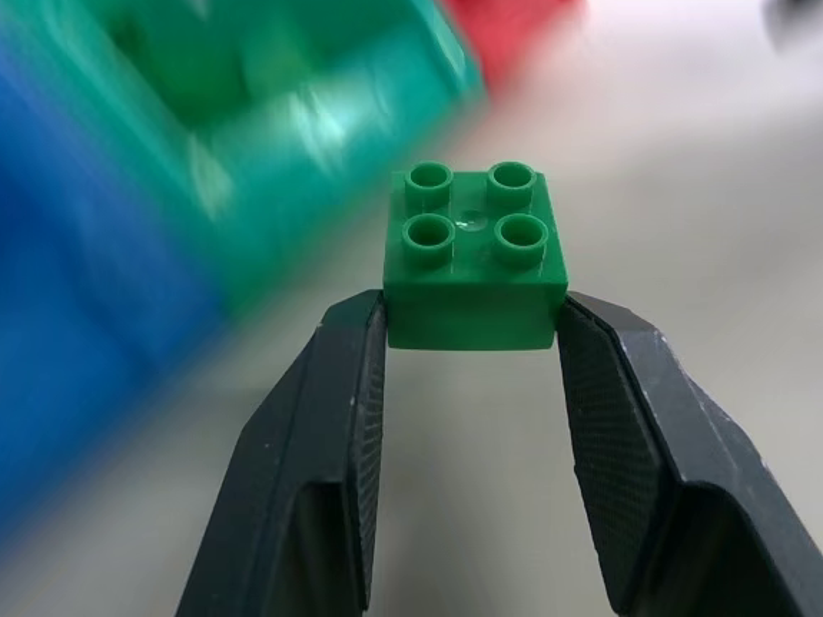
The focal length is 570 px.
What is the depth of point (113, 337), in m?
0.092
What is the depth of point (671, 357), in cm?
7.3
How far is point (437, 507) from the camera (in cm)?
9.2
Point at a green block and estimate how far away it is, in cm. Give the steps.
Position in the image: (475, 259)
Edges: (385, 256), (563, 256)
Apparent span = 563 − 385 = 178 px
True span ≈ 3.2 cm
Distance from the camera = focal length × true span ÷ apparent span = 570 × 3.2 ÷ 178 = 10.2 cm
